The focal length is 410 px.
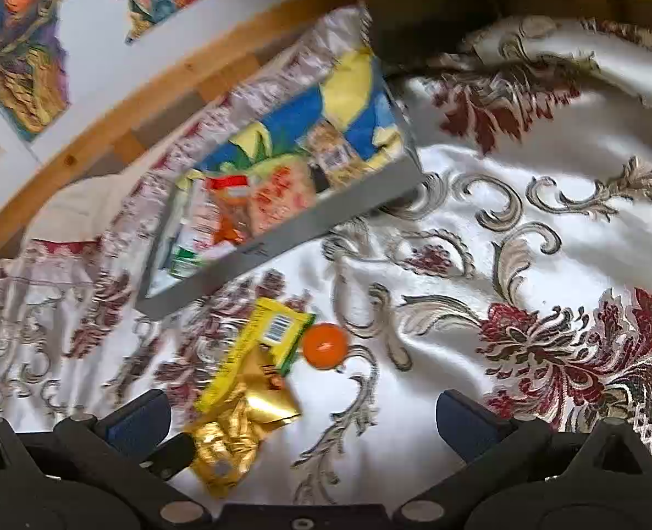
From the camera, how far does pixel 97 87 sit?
25.85 inches

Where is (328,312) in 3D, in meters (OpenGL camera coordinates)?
(0.002, -0.036, -0.320)

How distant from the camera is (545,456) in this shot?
0.237ft

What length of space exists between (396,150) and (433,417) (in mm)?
246

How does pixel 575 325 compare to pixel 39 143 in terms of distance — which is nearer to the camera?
pixel 575 325

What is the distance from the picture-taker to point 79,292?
60.1cm

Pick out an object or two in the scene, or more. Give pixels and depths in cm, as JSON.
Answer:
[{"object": "patterned bedspread", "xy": [546, 257], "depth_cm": 25.8}, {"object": "yellow packet", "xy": [260, 350], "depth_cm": 30.7}, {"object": "tray", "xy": [277, 240], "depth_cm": 37.5}, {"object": "orange", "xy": [325, 346], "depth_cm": 29.7}, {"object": "gold pouch", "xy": [238, 432], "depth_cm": 26.9}]

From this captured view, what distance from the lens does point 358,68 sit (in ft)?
1.555

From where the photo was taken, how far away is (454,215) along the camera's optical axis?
0.327 metres

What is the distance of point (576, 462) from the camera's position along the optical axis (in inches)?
2.47

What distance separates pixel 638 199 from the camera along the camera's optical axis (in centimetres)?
22.2

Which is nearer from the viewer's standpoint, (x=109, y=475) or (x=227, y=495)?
(x=109, y=475)

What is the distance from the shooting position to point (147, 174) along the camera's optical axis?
63.0cm

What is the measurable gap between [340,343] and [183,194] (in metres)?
0.423

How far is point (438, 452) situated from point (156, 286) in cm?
35.6

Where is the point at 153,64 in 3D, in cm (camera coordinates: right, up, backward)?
(-32.2, 39.1, -67.2)

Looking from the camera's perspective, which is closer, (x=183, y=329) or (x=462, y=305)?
(x=462, y=305)

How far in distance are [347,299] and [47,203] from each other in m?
0.671
